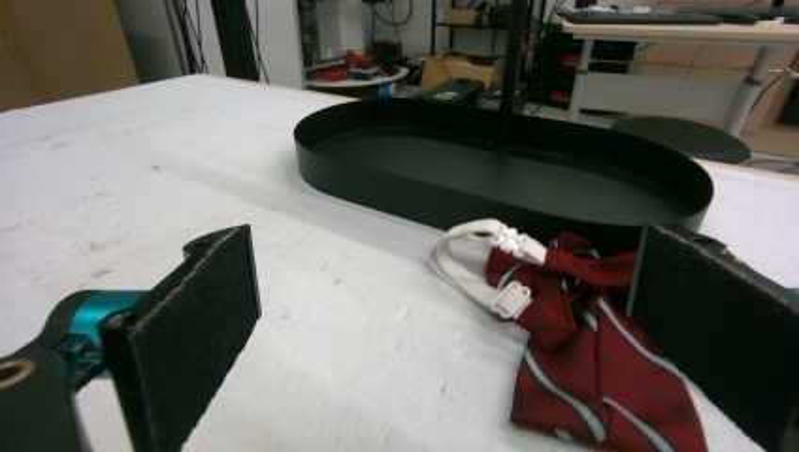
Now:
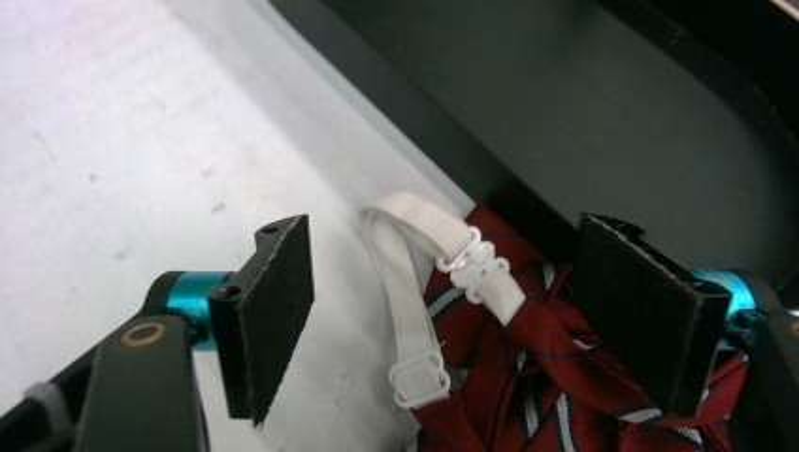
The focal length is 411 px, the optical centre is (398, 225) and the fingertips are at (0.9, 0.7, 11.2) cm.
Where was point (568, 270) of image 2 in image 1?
[562, 238]
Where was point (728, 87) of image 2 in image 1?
[599, 170]
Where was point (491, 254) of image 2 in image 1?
[516, 232]
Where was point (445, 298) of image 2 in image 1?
[503, 279]
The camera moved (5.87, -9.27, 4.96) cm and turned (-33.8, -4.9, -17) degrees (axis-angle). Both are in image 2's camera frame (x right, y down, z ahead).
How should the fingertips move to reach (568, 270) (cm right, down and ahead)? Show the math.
Match in image 1: (562, 238)
Lens distortion: small
With the camera's turn undone = (562, 238) rotated by (33.8, 4.9, 17) degrees = (658, 36)
Disparity in y = 36 − 270 = -234 px
Pixels from centre = 36 − 225 = -189 px
Depth = (focal length × move down − pixels from centre × move ahead) ÷ disparity = (411 × (-9.27) − (-189) × 4.96) ÷ (-234) = (-3809.97 − (-937.44)) ÷ (-234) = -2872.53 ÷ (-234) = 12.3 cm
Right of the camera = (x − centre x) × depth ÷ focal length = (568 − 398) × 12.3 ÷ 411 = 5.1 cm
Down from the camera = (y − centre y) × depth ÷ focal length = (270 − 225) × 12.3 ÷ 411 = 1.3 cm
From the fingertips = (right, down, depth) − fingertips = (5.1, 1.3, 12.3) − (0.9, 0.7, 11.2) = (4.2, 0.6, 1.1) cm
Between the fingers? maybe
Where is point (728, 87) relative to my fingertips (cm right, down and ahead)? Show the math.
Match in image 1: (599, 170)
Lens distortion: small
With the camera's turn undone = (599, 170) rotated by (33.8, 4.9, 17) degrees = (759, -44)
Disparity in y = -44 − 87 = -131 px
Pixels from centre = -44 − 225 = -269 px
Depth = (focal length × move down − pixels from centre × move ahead) ÷ disparity = (411 × (-9.27) − (-269) × 4.96) ÷ (-131) = (-3809.97 − (-1334.24)) ÷ (-131) = -2475.73 ÷ (-131) = 18.9 cm
Right of the camera = (x − centre x) × depth ÷ focal length = (728 − 398) × 18.9 ÷ 411 = 15.2 cm
Down from the camera = (y − centre y) × depth ÷ focal length = (87 − 225) × 18.9 ÷ 411 = -6.3 cm
From the fingertips = (right, down, depth) − fingertips = (15.2, -6.3, 18.9) − (0.9, 0.7, 11.2) = (14.3, -7.0, 7.7) cm
Between the fingers? no
